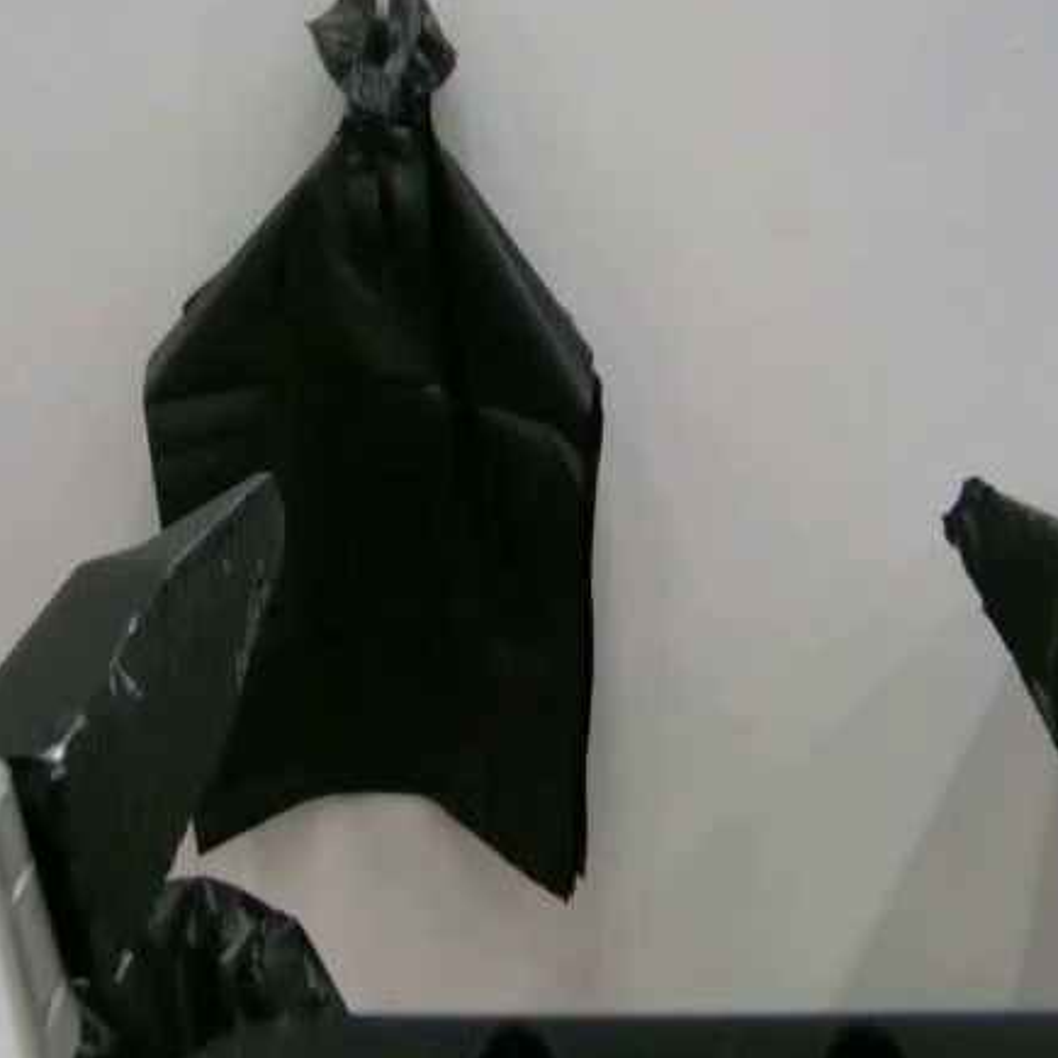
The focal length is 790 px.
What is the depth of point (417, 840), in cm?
61.1
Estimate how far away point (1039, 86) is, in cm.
48.5
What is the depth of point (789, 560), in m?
0.553
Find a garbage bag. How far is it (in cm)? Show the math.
Pixel: (378, 353)
Edge pixels: (145, 420), (600, 436)
Apparent size = sqrt((600 - 145)^2 + (436 - 420)^2) = 455 px
Actual size ≈ 27.3 cm
Depth = focal length * actual size / apparent size = 790 * 27.3 / 455 = 47.4 cm
